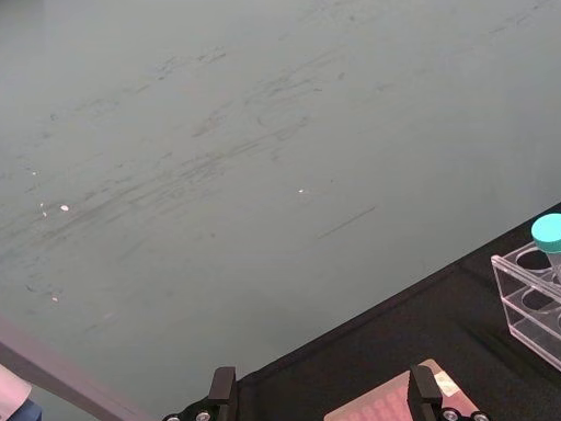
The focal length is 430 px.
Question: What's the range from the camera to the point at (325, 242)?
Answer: 0.715 m

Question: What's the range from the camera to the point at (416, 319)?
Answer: 0.447 m

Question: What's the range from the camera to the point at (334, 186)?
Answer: 0.697 m

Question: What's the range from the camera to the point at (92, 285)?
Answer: 0.634 m

